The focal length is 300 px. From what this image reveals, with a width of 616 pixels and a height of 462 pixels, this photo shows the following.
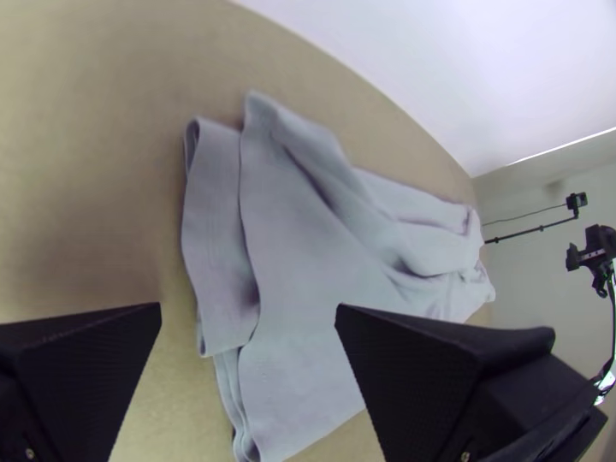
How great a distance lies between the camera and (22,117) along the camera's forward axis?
7.8 cm

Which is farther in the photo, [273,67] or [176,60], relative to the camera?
[273,67]

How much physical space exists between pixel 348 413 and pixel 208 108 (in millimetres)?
220

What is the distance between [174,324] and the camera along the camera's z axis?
0.395 ft

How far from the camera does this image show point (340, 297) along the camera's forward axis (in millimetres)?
185

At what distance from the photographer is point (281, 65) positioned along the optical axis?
8.87 inches

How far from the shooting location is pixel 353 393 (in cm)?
18.2

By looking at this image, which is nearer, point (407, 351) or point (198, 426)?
point (407, 351)

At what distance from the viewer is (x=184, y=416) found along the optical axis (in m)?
0.112

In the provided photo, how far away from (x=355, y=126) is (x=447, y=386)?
0.909 feet

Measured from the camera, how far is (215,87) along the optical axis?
166 mm

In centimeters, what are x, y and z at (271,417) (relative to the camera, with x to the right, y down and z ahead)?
(-1.5, 9.9, 13.4)

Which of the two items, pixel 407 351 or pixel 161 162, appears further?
pixel 161 162

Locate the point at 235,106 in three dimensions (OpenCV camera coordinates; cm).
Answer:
(-4.4, -8.1, 17.5)

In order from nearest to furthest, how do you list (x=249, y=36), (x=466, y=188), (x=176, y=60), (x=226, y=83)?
(x=176, y=60) → (x=226, y=83) → (x=249, y=36) → (x=466, y=188)

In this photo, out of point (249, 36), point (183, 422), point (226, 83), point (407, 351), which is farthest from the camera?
point (249, 36)

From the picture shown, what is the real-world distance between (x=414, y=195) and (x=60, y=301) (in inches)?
13.82

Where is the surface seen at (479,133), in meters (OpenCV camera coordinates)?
(0.439, -0.237, 0.618)

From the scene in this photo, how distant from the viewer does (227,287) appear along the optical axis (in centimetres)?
13.2

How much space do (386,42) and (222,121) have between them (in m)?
0.270

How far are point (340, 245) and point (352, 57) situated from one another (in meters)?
0.265

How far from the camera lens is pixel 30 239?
0.078 meters

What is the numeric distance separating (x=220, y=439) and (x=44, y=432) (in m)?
0.116
